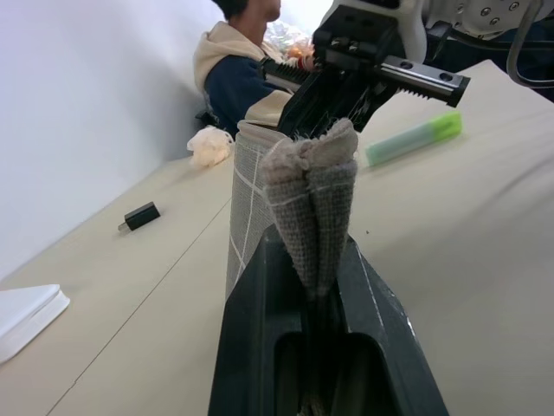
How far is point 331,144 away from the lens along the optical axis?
0.202 ft

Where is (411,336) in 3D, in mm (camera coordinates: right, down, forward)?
(24, 22, 59)

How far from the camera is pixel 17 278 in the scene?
0.504m

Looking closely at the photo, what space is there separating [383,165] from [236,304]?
349 mm

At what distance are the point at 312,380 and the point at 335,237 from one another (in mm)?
28

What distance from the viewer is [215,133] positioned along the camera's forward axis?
0.661 metres

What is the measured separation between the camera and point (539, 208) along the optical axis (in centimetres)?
22.5

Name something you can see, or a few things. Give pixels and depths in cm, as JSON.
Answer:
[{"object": "green marker", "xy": [415, 139], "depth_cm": 38.4}]

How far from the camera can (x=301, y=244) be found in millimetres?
62

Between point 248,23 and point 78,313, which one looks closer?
point 78,313

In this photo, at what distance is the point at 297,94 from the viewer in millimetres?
180

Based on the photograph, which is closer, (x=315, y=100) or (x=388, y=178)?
(x=315, y=100)

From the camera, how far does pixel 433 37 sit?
21.0cm

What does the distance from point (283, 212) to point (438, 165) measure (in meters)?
0.317

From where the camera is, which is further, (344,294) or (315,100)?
(315,100)

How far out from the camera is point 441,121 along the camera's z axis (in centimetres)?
37.9

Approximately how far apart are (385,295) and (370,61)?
14.0 cm

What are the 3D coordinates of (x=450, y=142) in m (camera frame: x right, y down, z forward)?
(0.190, -0.076, 0.367)
